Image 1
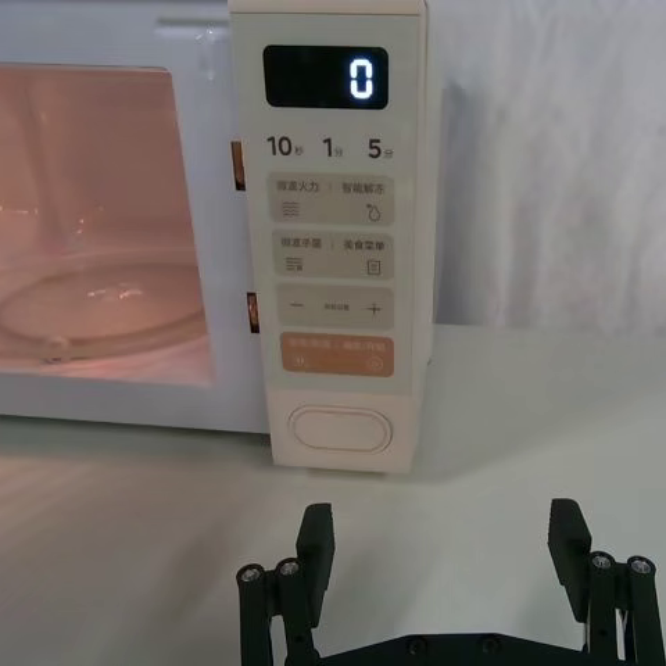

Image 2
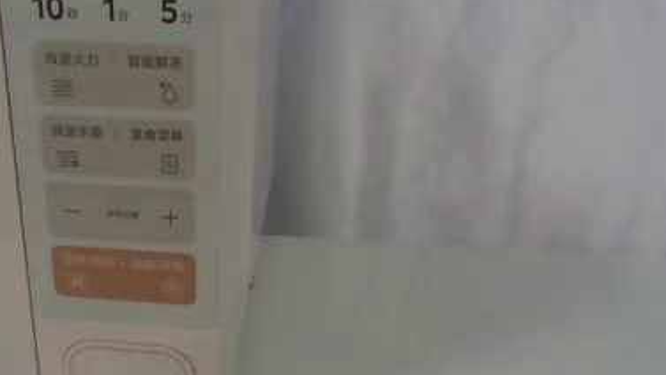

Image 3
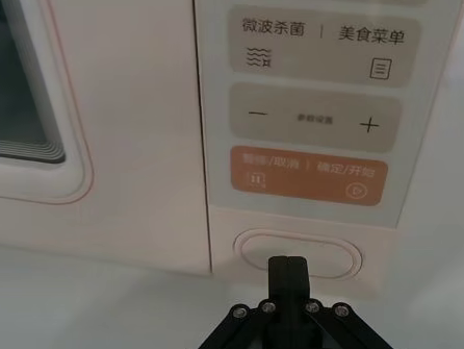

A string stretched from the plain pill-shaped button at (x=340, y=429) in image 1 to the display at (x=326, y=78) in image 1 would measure 18 cm.
